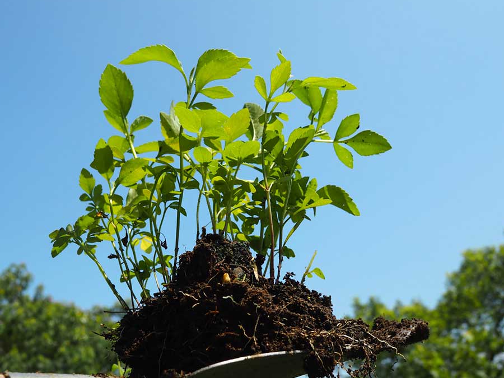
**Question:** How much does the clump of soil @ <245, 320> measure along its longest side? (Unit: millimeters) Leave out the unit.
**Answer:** 155

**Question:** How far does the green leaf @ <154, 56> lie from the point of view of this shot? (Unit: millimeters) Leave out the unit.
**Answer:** 356

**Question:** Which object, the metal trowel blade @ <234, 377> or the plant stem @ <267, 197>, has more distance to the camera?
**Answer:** plant stem

